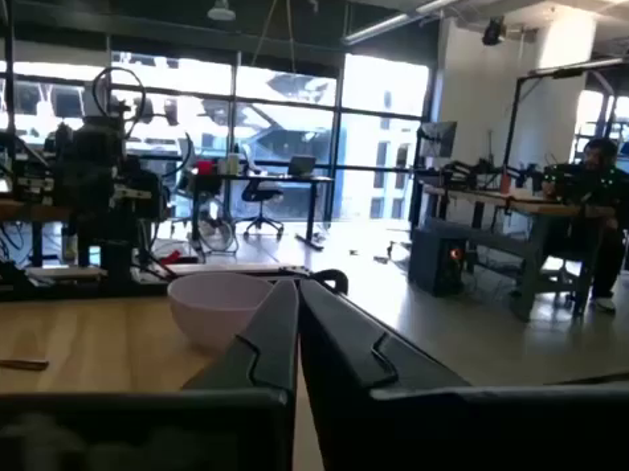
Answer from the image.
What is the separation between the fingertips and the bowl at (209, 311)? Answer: about 423 mm
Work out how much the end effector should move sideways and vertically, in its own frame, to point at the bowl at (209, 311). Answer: left by 78 mm, then down by 217 mm
